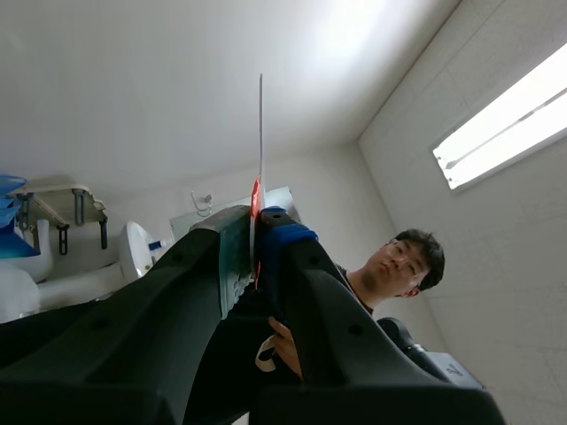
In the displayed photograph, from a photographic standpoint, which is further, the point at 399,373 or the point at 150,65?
the point at 150,65

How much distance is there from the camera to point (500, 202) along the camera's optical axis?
1644 mm

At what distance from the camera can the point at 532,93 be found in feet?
4.386

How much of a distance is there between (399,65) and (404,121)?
0.371 metres

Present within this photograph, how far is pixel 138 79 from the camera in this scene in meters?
1.387

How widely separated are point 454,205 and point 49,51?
78.09 inches

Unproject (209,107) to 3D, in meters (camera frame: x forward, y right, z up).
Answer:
(1.739, -0.399, 0.517)

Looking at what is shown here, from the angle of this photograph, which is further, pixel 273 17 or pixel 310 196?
pixel 310 196

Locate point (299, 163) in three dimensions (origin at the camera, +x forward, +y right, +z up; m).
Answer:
(2.765, 0.086, 0.374)

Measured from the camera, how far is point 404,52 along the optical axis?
1800mm

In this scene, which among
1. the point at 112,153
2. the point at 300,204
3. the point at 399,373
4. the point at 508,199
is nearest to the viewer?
the point at 399,373

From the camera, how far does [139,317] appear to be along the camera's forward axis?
0.066m

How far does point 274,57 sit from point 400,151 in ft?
3.792

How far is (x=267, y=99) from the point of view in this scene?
184.6cm

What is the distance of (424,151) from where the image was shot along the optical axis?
6.763ft

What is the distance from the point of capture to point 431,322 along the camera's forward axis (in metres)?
2.525

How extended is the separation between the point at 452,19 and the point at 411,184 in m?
1.008

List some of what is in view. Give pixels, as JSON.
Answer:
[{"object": "thin strip", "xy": [260, 130]}]
